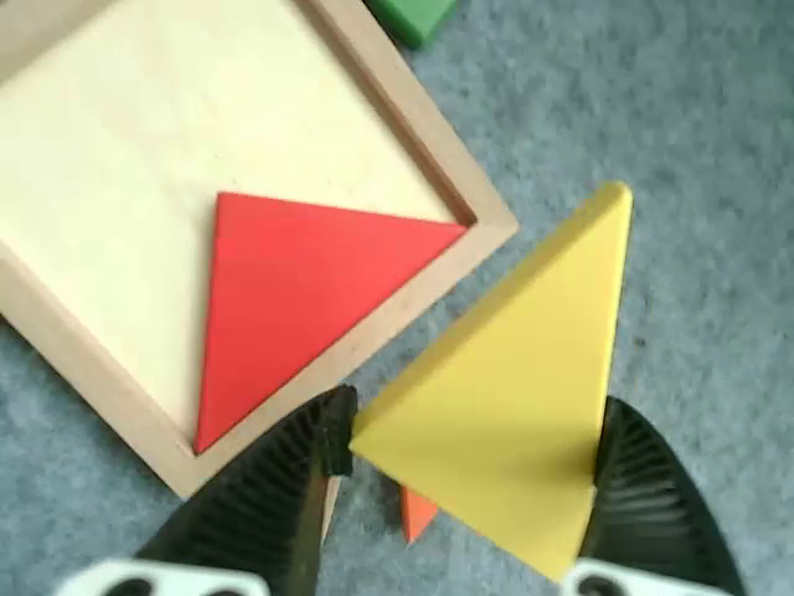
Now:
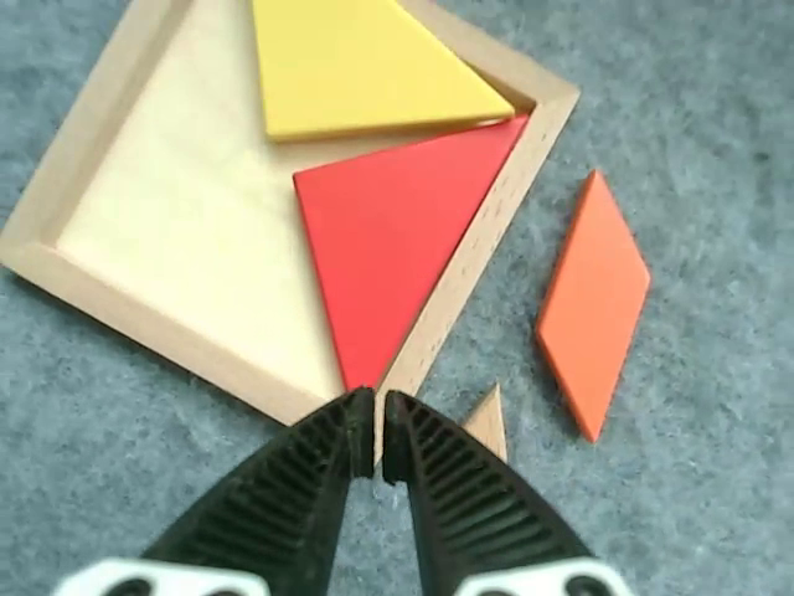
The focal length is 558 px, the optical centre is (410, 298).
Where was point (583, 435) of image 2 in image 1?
[403, 529]
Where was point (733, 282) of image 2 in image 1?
hidden
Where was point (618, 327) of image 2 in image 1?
hidden
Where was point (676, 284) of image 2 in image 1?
hidden
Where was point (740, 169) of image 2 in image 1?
[620, 342]
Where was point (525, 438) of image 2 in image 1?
[350, 515]
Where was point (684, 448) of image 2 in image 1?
[483, 567]
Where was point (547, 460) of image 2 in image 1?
[363, 541]
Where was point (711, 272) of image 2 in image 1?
hidden
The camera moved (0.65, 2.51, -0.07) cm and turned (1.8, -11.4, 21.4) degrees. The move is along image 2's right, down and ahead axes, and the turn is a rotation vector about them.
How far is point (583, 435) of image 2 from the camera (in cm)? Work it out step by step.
Same point in image 1: (403, 529)
Lens distortion: small
Corrected for the turn = (403, 529) rotated by (-1.8, 11.4, -21.4) degrees = (606, 522)
Disparity in y = 522 - 435 = 87 px
Pixels from centre = 522 - 298 = 224 px
Depth = (focal length * move down - pixels from centre * move ahead) / disparity = (558 * 2.51 - 224 * (-0.07)) / 87 = (1400.58 - (-15.68)) / 87 = 1416.26 / 87 = 16.3 cm
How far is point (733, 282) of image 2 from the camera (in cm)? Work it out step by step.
Same point in image 1: hidden, so can't triangulate
Estimated depth ~ 16.5 cm
